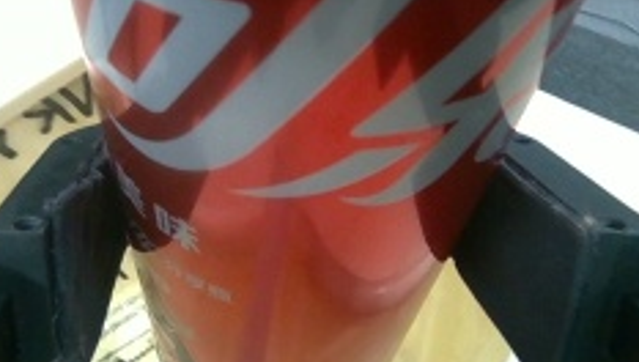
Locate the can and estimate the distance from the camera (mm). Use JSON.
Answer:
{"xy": [311, 67], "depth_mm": 44}

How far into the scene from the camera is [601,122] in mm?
390

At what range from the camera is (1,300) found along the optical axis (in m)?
0.064

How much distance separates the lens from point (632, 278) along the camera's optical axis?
72mm

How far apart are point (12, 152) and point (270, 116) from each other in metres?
0.160

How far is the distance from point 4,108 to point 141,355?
14.4cm

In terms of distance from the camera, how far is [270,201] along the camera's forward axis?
0.055 m

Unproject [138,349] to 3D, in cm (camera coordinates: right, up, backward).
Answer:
(-8.2, -7.6, -26.9)

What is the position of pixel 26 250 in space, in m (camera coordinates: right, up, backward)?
(-0.032, -0.008, -0.063)

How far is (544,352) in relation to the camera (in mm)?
79

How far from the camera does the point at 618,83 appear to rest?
1.382 m

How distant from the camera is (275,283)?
0.221 ft

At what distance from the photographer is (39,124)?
181 mm
